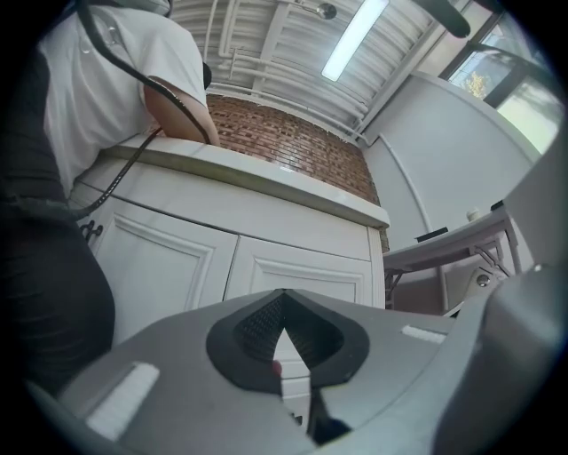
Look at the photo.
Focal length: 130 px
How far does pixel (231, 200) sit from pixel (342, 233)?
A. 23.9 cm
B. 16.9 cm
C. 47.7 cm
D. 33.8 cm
A. 23.9 cm
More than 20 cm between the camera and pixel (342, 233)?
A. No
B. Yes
B. Yes
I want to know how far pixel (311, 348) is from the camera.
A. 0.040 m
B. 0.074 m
B. 0.074 m
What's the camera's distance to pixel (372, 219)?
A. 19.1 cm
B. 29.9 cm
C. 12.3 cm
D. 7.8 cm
B. 29.9 cm
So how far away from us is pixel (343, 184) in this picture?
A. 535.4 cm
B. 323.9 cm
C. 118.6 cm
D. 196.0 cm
C. 118.6 cm
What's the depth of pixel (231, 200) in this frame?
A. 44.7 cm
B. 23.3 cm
B. 23.3 cm
